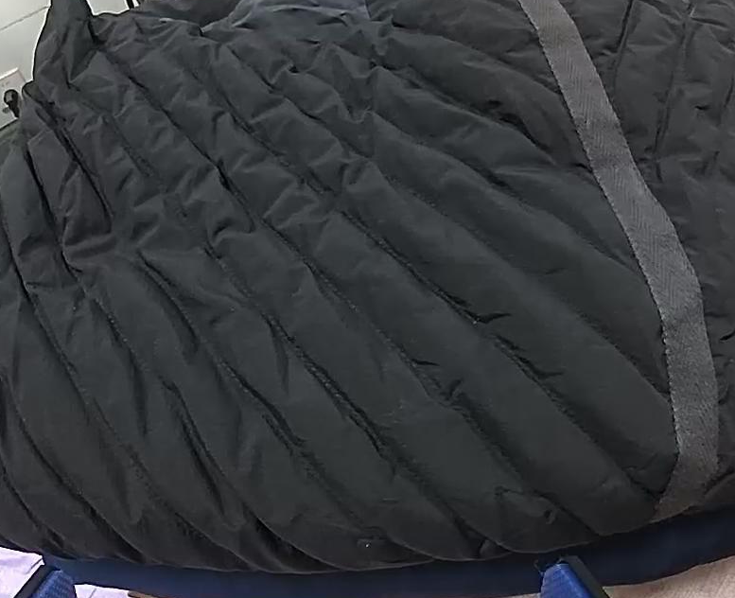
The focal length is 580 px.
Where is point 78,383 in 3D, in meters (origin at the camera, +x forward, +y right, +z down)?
(0.165, -0.090, 0.024)

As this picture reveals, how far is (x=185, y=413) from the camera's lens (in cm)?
16.5

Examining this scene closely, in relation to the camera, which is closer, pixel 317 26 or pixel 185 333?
pixel 185 333

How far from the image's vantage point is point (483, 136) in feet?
0.629

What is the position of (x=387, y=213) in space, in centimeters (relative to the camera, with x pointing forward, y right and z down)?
(18.9, 0.7, -2.8)

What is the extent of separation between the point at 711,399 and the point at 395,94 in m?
0.151

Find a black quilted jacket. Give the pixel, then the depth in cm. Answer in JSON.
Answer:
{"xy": [407, 252], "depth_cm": 18.2}

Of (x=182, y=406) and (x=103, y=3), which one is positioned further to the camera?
(x=103, y=3)

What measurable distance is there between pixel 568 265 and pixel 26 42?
1337 mm

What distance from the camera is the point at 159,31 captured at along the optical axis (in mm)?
241

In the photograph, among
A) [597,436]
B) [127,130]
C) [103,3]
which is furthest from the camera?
[103,3]

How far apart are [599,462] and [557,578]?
0.205ft

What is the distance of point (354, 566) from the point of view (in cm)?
16.7

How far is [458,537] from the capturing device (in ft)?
0.532

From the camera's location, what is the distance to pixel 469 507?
0.516 ft

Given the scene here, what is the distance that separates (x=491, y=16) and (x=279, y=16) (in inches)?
4.12

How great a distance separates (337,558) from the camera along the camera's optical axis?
0.164 m

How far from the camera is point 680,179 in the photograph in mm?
173
